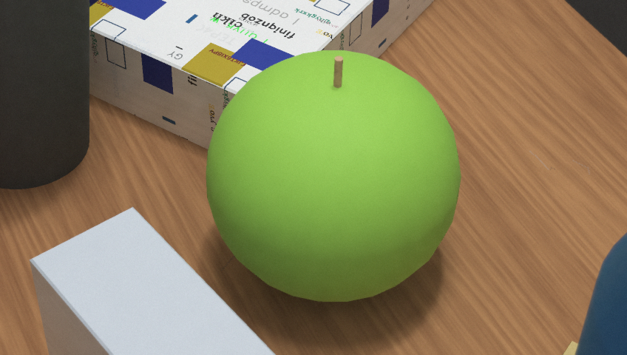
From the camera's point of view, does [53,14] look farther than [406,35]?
No

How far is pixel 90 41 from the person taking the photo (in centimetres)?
44.8

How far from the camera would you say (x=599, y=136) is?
460 millimetres

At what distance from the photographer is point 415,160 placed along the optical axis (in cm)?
35.4

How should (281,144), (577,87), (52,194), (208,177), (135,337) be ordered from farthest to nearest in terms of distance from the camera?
1. (577,87)
2. (52,194)
3. (208,177)
4. (281,144)
5. (135,337)

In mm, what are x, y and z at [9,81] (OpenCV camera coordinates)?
(-99, -31, 391)

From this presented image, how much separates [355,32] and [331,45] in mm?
18

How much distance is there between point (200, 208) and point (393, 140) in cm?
10.0

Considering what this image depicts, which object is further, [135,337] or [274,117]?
[274,117]

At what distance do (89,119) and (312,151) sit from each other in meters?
0.141

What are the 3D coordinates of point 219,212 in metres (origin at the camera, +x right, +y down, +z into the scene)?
(-0.029, 0.011, 0.370)

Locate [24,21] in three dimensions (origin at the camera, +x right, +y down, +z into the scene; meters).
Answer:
(-0.090, -0.049, 0.375)

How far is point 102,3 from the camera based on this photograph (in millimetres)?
455

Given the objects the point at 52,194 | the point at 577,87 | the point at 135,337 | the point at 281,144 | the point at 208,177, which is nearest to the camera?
the point at 135,337

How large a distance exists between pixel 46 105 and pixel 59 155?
0.089ft

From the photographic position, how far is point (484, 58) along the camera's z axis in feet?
1.617

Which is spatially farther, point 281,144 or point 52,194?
point 52,194

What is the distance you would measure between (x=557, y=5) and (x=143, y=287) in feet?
0.858

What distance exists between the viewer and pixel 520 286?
0.404m

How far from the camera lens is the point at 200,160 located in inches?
17.50

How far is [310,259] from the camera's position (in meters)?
0.355

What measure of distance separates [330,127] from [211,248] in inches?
3.32

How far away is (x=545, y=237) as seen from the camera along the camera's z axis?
0.421 metres
